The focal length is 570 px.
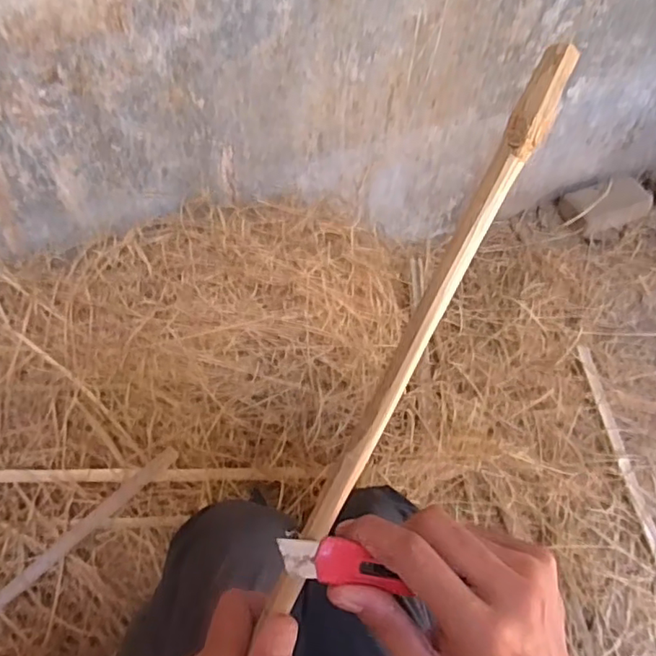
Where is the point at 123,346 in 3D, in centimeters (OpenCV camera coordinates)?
(-33.3, 3.1, 92.5)

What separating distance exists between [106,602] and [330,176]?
0.81 metres

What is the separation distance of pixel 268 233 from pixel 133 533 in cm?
54.1

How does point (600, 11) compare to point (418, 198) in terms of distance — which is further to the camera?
point (418, 198)

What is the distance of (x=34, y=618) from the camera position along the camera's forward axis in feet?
2.65

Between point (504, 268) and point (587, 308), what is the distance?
0.20m

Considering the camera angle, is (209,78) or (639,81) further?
(639,81)

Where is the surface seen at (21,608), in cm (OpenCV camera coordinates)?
(-43.7, 40.0, 80.6)

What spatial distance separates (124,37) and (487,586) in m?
0.80

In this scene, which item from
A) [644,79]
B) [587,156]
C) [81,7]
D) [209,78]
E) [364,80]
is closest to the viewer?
[81,7]

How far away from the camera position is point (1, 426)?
906 millimetres

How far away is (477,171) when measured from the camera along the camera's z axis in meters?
1.20

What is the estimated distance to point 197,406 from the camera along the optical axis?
93.0 centimetres

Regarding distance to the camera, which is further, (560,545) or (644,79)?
(644,79)

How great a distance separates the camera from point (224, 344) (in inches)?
37.37

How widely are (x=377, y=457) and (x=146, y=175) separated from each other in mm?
595

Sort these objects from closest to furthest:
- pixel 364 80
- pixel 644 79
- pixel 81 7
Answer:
1. pixel 81 7
2. pixel 364 80
3. pixel 644 79

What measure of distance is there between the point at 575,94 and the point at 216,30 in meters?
0.74

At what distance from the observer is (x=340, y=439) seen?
0.94 meters

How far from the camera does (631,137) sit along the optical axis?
4.337 feet

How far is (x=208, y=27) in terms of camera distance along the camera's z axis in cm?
79.7

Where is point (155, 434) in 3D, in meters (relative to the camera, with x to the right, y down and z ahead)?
(-0.279, 0.171, 0.915)

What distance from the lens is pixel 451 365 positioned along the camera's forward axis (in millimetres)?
1029
